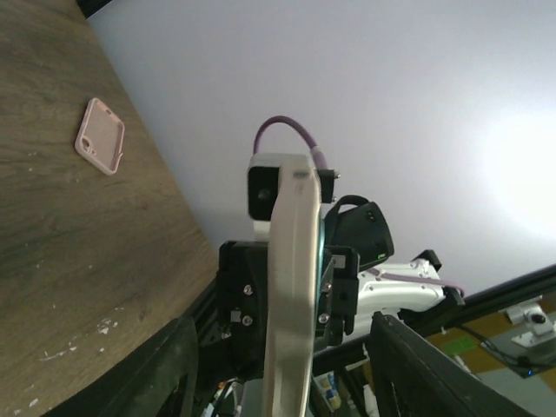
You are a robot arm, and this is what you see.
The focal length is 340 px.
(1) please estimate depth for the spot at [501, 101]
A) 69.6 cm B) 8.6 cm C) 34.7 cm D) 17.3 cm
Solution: A)
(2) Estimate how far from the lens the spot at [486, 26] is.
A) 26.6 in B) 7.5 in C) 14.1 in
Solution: A)
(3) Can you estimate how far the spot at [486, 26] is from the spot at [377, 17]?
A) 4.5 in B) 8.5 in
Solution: B)
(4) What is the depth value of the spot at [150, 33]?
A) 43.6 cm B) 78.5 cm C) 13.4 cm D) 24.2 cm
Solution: B)
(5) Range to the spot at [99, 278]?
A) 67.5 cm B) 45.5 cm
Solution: B)
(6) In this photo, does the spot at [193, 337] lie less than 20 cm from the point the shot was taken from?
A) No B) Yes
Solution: B)
